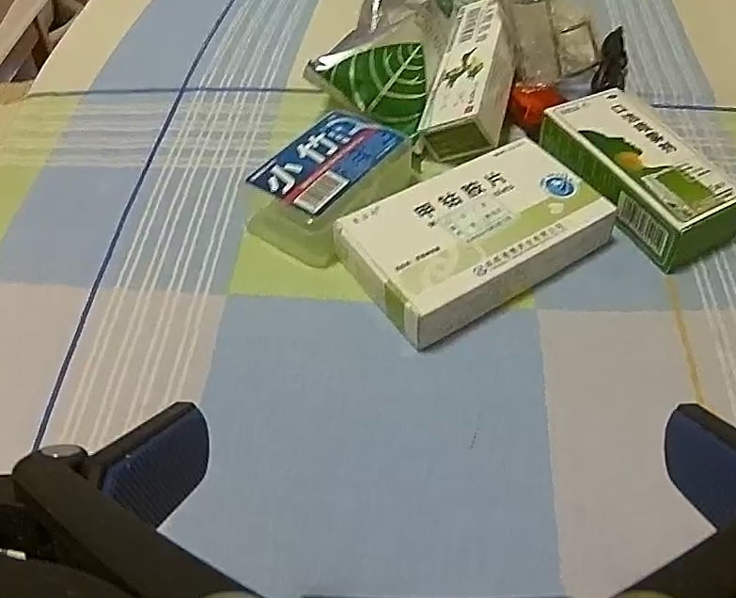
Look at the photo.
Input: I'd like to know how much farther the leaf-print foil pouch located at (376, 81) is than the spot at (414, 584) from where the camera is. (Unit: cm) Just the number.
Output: 14.2
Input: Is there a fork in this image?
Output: no
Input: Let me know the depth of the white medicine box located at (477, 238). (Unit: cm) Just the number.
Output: 32.1
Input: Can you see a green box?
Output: yes
